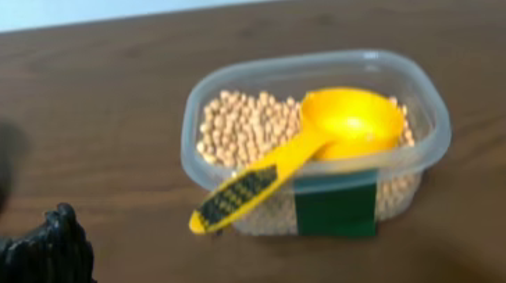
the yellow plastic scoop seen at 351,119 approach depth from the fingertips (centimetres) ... 17.1
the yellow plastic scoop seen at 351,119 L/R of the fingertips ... right
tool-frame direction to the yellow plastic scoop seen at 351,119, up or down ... down
